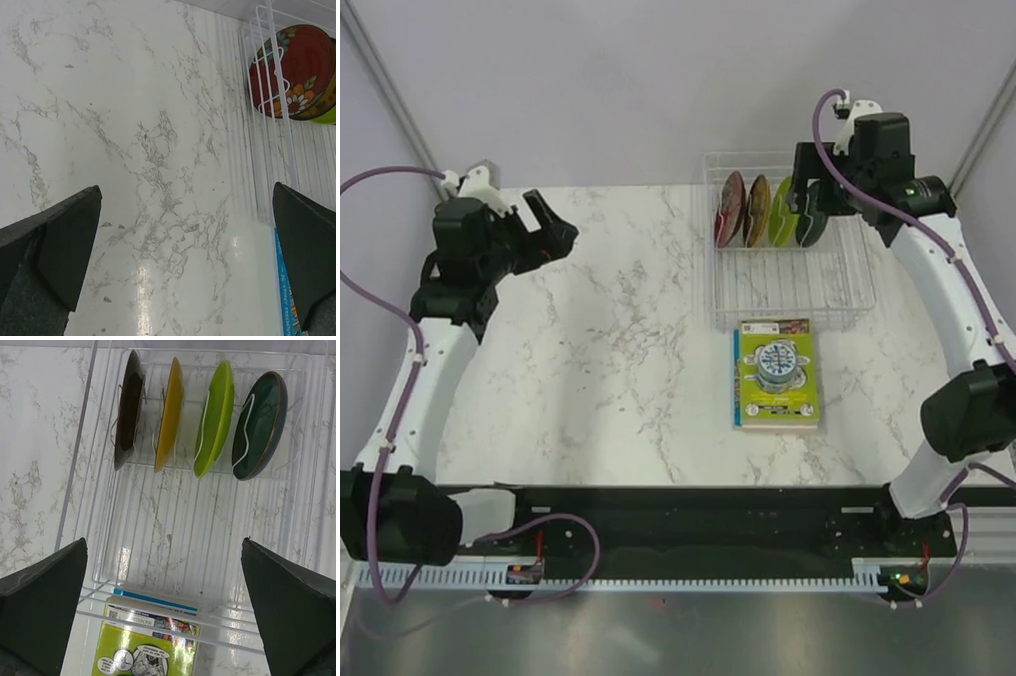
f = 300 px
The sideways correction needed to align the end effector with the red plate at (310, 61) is 7.7 inches to the right.
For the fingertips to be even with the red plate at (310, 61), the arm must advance 13.2 inches.
